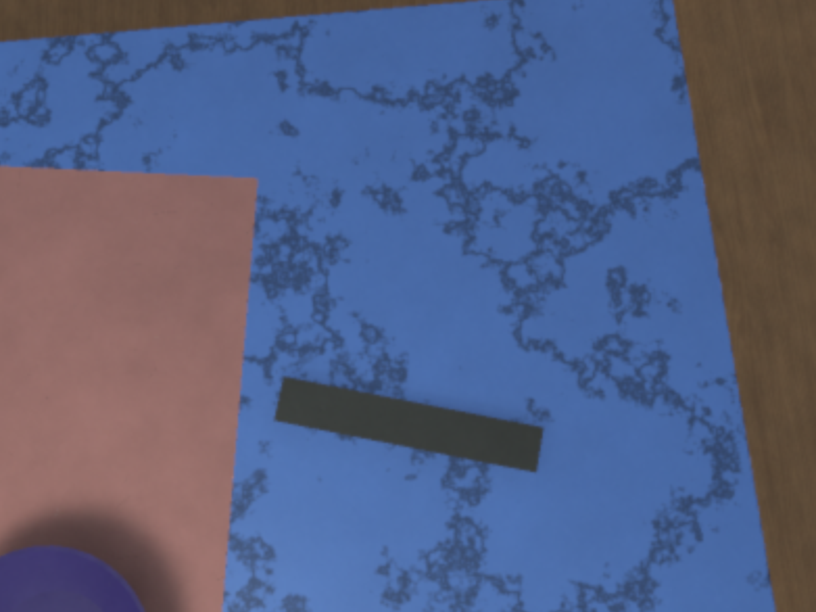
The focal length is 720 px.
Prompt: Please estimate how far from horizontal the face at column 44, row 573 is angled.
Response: Approximately 35°

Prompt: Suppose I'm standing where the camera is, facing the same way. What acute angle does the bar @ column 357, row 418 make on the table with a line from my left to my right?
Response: Approximately 11°

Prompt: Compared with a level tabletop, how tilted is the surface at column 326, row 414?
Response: Approximately 0°

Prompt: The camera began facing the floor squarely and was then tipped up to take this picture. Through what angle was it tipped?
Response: Approximately 9°

